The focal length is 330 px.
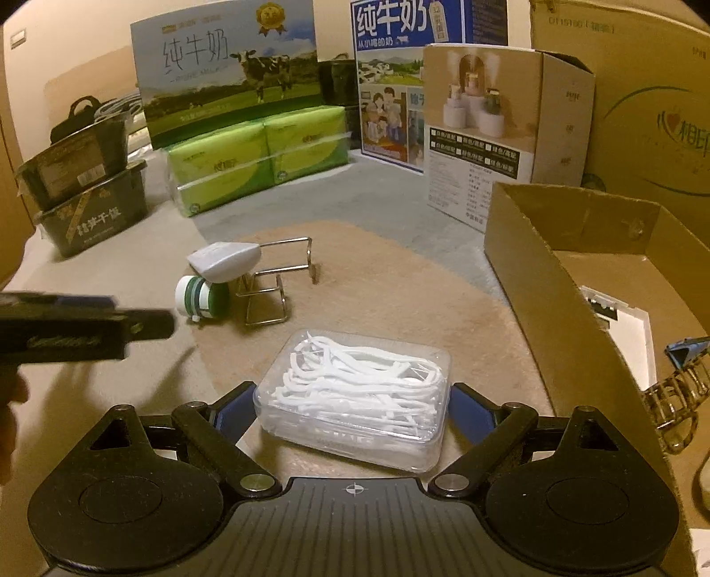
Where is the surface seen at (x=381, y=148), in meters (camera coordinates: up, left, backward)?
(0.251, -0.044, -0.483)

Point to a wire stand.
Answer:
(278, 284)

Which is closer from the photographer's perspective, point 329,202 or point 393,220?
point 393,220

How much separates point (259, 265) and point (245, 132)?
214 mm

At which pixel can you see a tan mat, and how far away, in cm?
[399, 284], 24.9 cm

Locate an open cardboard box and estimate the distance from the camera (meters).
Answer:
(541, 284), 0.166 meters

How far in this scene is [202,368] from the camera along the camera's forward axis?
0.20m

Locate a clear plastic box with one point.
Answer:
(355,399)

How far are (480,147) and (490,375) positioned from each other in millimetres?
201

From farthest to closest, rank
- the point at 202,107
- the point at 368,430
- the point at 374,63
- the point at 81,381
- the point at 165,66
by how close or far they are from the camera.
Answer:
the point at 374,63, the point at 202,107, the point at 165,66, the point at 81,381, the point at 368,430

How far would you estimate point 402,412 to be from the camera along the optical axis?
4.69 inches

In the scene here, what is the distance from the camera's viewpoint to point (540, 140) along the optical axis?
21.0 centimetres

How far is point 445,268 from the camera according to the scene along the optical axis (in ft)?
0.85

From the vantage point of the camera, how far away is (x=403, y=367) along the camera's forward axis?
0.14 m

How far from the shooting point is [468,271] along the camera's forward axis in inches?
10.05

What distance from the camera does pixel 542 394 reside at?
0.534 ft

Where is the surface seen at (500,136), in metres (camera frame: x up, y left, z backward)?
(0.143, -0.123, -0.233)

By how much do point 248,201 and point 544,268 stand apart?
1.187 ft

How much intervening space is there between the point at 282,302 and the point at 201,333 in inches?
2.52

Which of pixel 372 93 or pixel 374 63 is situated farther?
pixel 372 93

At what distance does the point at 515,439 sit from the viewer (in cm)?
7.2
